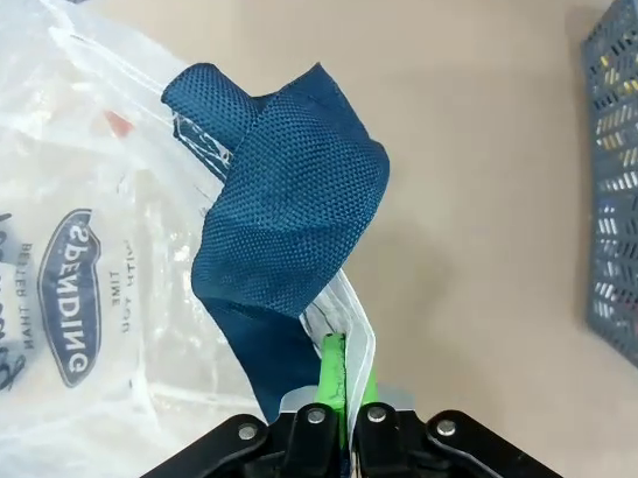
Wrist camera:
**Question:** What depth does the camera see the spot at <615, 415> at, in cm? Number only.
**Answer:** 30.9

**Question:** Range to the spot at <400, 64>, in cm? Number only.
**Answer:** 34.2

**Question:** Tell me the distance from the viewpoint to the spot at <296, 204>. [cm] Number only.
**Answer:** 10.8

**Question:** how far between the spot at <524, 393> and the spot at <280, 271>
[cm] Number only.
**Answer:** 31.0

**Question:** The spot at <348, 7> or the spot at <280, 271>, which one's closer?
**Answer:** spot at <280, 271>

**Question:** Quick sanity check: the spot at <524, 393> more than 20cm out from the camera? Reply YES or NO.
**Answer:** YES

